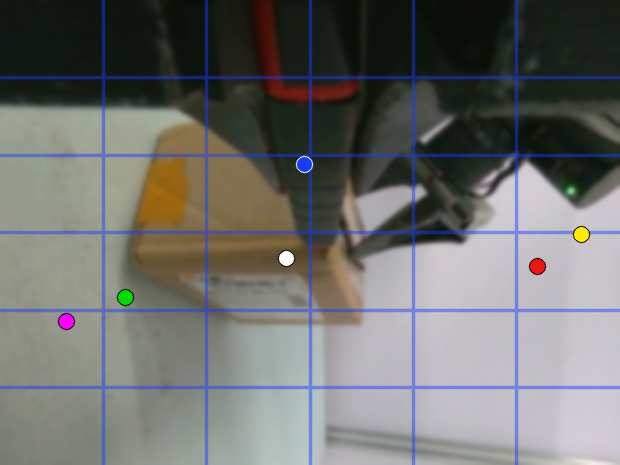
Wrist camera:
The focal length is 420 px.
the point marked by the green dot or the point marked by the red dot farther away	The point marked by the red dot.
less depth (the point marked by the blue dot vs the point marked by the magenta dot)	The point marked by the blue dot.
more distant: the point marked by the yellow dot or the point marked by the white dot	The point marked by the yellow dot.
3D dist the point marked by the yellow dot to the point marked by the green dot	72.7 centimeters.
